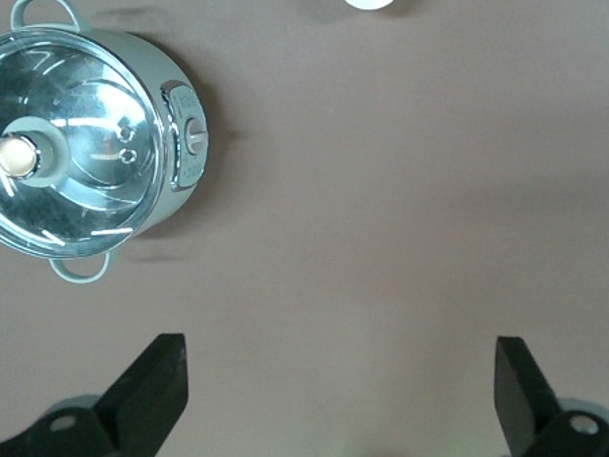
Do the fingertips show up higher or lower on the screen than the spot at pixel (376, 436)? In the picture, the fingertips appear higher than the spot at pixel (376, 436).
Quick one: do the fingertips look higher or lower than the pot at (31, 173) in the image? The fingertips are lower in the image.
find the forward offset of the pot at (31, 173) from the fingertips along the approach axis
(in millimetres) 324 millimetres along the approach axis.
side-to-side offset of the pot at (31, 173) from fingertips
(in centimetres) 30.9 centimetres to the left.
